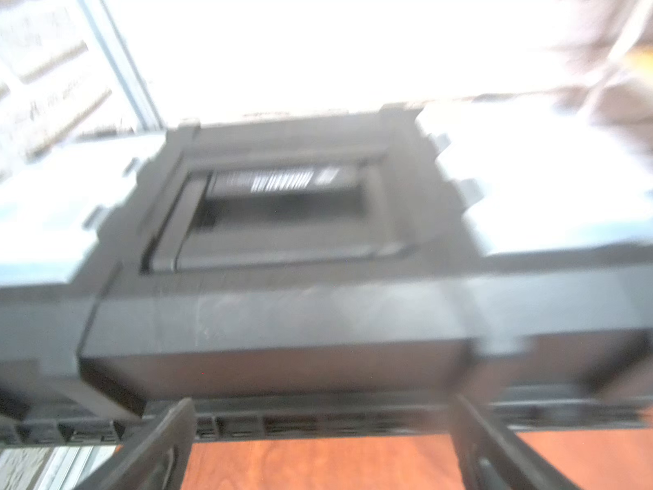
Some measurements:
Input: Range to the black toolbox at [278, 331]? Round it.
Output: 11 cm.
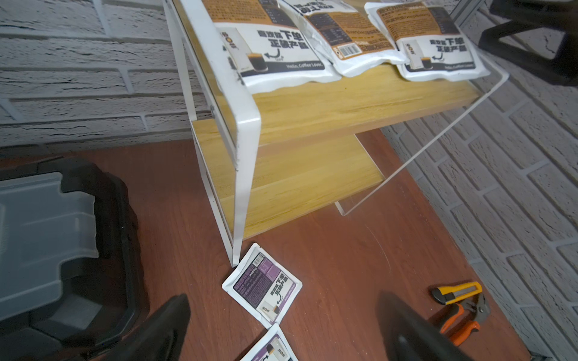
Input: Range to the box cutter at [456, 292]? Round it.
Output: 46 cm.
